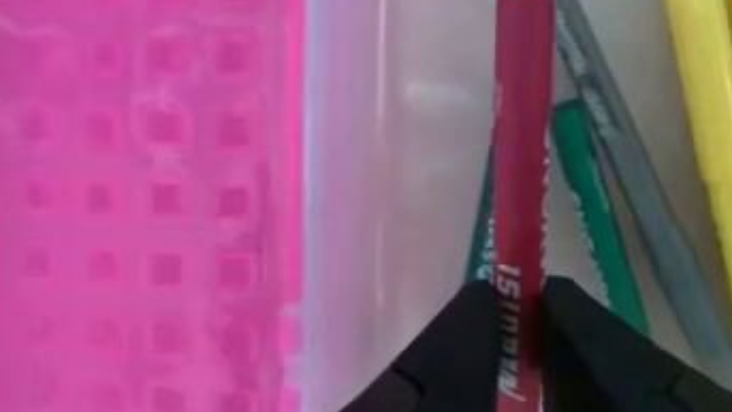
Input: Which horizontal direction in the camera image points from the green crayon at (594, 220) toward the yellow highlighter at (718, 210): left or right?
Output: Right
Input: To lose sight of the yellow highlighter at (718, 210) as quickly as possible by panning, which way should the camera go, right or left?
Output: Left
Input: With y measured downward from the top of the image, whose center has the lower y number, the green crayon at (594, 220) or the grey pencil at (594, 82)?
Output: The grey pencil
